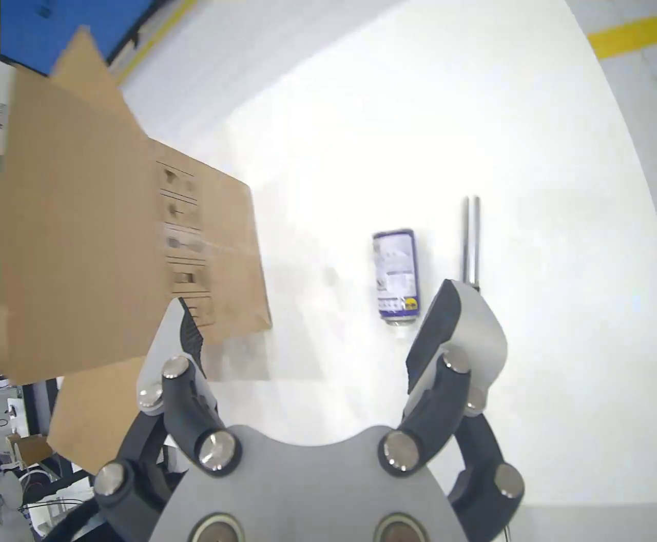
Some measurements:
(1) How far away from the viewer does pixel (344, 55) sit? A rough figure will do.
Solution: The depth is 13 inches.
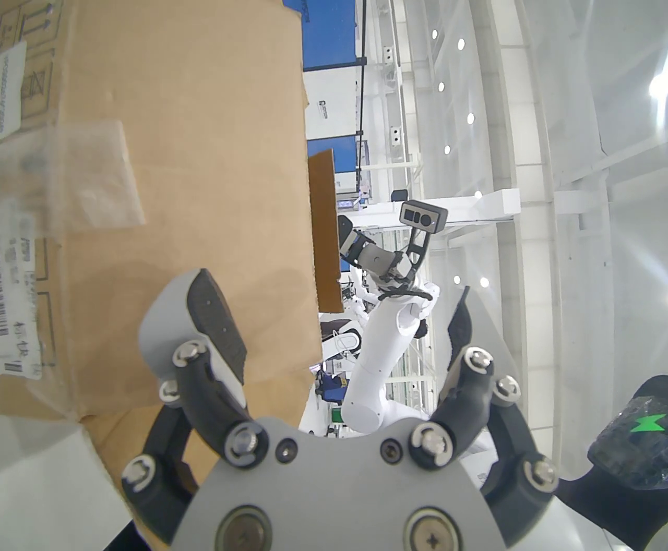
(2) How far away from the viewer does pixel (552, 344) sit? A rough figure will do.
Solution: The depth is 182 inches.
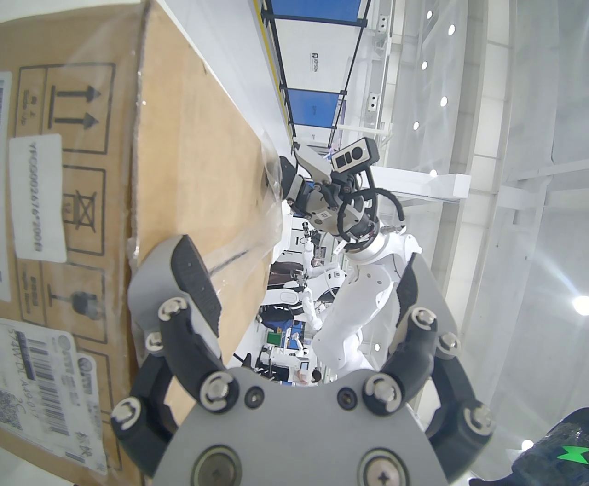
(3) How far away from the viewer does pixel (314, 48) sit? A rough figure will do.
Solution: The depth is 105 inches.
